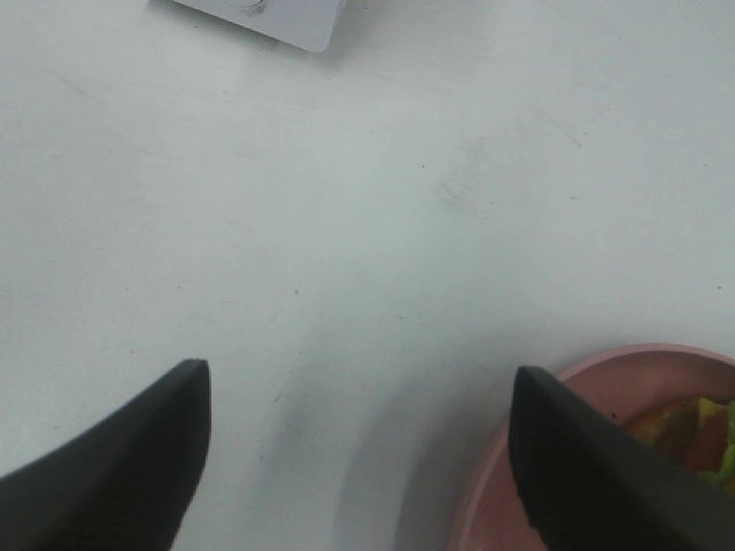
Question: For the fingers to point straight at the burger at pixel (702, 427), how much horizontal and vertical travel is needed (cm)? Number only. Count left and down as positive.
Answer: (-12.3, 6.2)

Question: Sideways move to line up with the plate at pixel (496, 512), please. (Unit: cm) Number only. Use signs: + is left.
Answer: -5.0

Question: Vertical misalignment, gripper frame, to the plate at pixel (496, 512): how much and which way (cm)? Number only. Count down as positive.
Answer: 9.6

